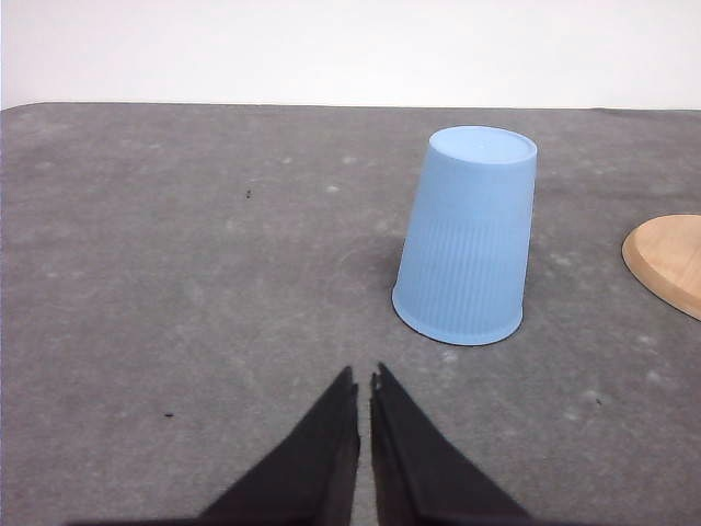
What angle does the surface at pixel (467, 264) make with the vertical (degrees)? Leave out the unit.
5
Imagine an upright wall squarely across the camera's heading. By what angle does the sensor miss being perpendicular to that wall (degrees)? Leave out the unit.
56
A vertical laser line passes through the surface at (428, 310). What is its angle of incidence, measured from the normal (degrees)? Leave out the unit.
81
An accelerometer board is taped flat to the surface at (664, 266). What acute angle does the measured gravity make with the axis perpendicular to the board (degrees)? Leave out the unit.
1
